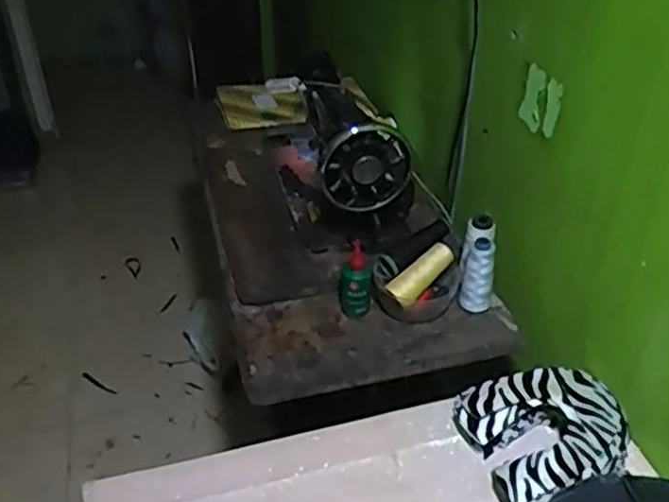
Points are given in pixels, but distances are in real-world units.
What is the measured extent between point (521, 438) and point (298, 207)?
57.9 cm

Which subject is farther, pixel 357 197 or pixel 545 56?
pixel 357 197

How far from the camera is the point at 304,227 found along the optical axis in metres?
1.172

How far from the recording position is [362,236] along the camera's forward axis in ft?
3.761

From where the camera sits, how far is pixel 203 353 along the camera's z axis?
2.056m

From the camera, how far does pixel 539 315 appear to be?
0.995 metres

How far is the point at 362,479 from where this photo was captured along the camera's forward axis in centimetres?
80.8

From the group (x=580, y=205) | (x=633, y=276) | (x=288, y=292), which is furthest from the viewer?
(x=288, y=292)

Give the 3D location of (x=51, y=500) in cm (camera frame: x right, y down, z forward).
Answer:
(-69.4, 61.4, 181.6)

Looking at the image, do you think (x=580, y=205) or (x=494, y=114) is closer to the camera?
(x=580, y=205)

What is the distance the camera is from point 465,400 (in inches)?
33.13

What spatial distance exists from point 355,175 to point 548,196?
0.915 ft

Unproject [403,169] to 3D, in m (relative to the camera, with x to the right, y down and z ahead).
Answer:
(0.105, -0.123, 1.081)

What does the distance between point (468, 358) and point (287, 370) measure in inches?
9.92

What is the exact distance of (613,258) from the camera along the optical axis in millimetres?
836

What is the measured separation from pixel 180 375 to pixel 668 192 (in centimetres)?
157.9

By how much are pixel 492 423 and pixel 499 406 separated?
2.1cm

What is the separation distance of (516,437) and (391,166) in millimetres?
439

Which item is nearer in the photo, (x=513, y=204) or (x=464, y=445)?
(x=464, y=445)

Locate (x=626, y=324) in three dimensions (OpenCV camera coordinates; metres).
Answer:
(0.341, 0.086, 0.815)

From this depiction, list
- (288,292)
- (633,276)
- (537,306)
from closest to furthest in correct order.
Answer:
(633,276), (537,306), (288,292)

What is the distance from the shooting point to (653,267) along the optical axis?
77.0 centimetres

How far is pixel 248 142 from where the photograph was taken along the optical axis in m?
1.454
